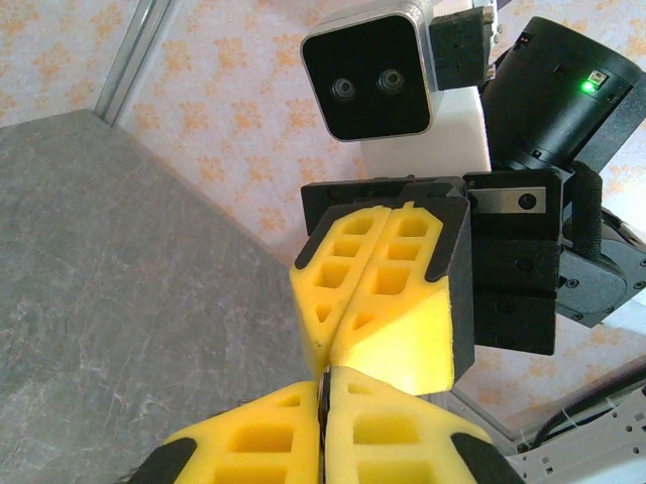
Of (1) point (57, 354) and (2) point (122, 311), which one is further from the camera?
(2) point (122, 311)

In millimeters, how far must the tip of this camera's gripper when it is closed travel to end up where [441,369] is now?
35

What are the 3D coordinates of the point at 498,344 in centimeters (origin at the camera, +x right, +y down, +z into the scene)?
(7.1, 4.0, 15.5)

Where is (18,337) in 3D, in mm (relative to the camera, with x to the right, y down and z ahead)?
(-285, 90, 374)

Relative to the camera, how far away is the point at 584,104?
0.598ft

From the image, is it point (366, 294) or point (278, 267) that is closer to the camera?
point (366, 294)

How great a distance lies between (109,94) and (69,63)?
11.1cm

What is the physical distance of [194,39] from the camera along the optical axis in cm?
61.7

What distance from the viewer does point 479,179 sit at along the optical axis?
0.499ft

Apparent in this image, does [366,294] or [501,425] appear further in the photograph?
[501,425]

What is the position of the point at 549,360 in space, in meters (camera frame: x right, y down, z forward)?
(0.432, 0.219, 0.734)

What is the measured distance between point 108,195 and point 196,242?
139 mm

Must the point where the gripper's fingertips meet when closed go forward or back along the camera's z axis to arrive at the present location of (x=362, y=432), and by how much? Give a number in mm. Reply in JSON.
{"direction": "back", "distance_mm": 22}

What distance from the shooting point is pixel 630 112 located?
0.191 meters

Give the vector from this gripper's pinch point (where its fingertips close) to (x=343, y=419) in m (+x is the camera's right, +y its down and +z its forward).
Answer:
(0.003, -0.004, -0.024)

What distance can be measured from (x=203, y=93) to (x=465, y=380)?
28.78 inches

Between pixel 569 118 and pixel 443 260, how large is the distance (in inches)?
5.15

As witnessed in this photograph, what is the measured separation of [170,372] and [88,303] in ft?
0.392

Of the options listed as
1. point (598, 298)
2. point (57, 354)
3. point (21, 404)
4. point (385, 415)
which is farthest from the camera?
point (57, 354)

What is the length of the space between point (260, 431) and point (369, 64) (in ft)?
0.381

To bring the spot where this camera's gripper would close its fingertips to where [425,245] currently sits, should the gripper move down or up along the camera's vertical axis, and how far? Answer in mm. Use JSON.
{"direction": "up", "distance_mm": 34}

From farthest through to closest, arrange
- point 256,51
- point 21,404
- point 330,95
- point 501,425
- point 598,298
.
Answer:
point 501,425, point 256,51, point 21,404, point 598,298, point 330,95

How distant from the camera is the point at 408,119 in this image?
0.142 m

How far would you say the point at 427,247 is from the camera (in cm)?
11.6

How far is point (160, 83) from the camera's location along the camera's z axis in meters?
0.662

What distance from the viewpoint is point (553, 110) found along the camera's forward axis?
0.185m

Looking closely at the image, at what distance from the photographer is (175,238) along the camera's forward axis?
23.22 inches
